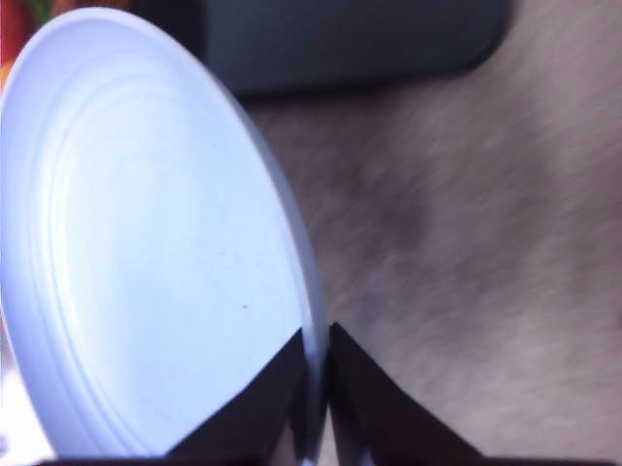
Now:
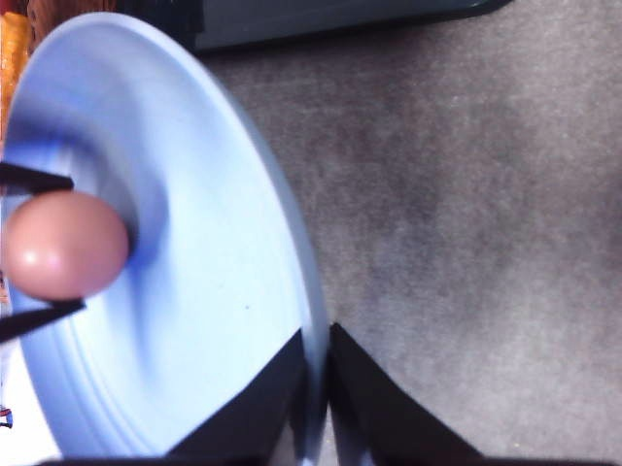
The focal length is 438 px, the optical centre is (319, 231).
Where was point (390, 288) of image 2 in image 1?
[380, 314]
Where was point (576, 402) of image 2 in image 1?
[555, 414]
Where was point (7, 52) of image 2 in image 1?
hidden
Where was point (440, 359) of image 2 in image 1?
[430, 380]
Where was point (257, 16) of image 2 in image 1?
[258, 70]
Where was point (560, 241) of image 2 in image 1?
[533, 266]
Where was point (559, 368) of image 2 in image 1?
[538, 383]
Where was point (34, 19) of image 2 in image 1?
hidden
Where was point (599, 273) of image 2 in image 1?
[568, 294]
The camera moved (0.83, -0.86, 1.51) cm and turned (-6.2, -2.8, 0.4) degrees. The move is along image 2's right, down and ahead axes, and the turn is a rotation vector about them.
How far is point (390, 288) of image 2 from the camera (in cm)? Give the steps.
Same point in image 1: (380, 314)
Lens distortion: small
Without the rotation = (380, 314) rotated by (6.2, 2.8, -0.4) degrees = (401, 266)
Parallax in y = 266 - 288 = -22 px
Pixels from centre = 266 - 231 = 35 px
Depth = (focal length * move down - pixels from centre * move ahead) / parallax = (438 * (-0.86) - 35 * 1.51) / (-22) = (-376.68 - 52.85) / (-22) = -429.53 / (-22) = 19.5 cm
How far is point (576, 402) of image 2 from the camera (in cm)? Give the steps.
Same point in image 1: (555, 414)
Lens distortion: small
Without the rotation = (555, 414) rotated by (6.2, 2.8, -0.4) degrees = (575, 363)
Parallax in y = 363 - 402 = -39 px
Pixels from centre = 363 - 231 = 132 px
Depth = (focal length * move down - pixels from centre * move ahead) / parallax = (438 * (-0.86) - 132 * 1.51) / (-39) = (-376.68 - 199.32) / (-39) = -576 / (-39) = 14.8 cm
